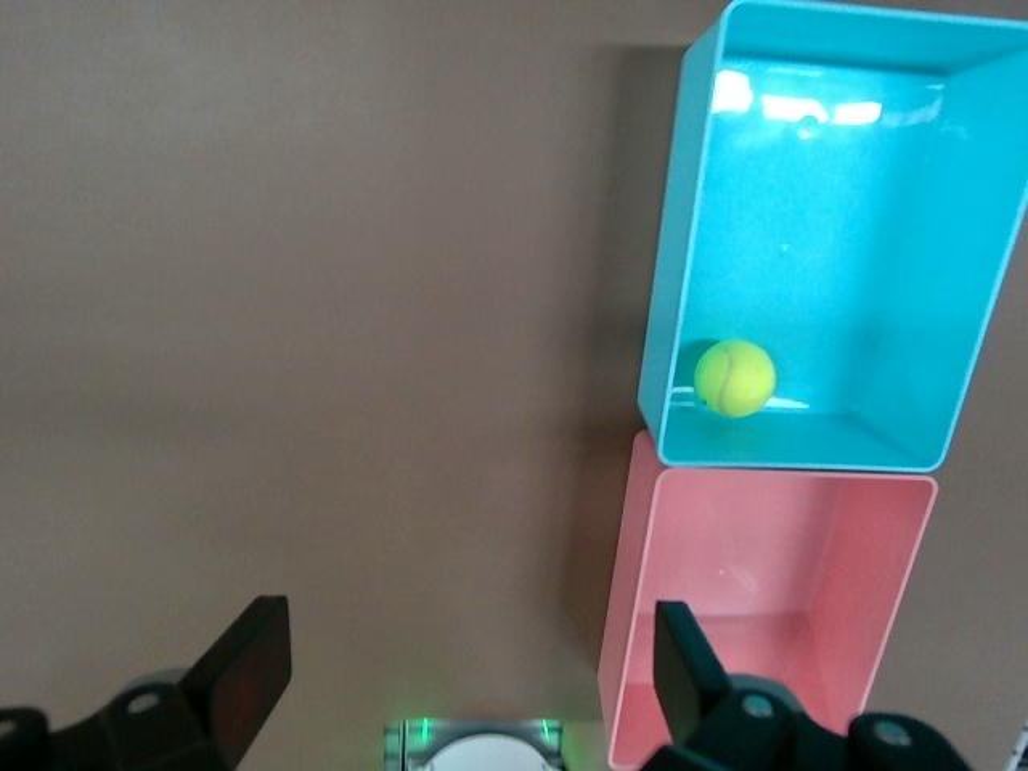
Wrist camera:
> How much distance separates the camera from the blue bin at pixel (847, 175)? [mm]
519
> How much distance separates the camera from the small fuzzy yellow-green tennis ball? [mm]
507
> How much distance separates the camera from the pink bin at pixel (791, 562)? [mm]
642
> Could you tell me whether the small fuzzy yellow-green tennis ball would fit into a gap 40 millimetres wide? (yes/no)
no
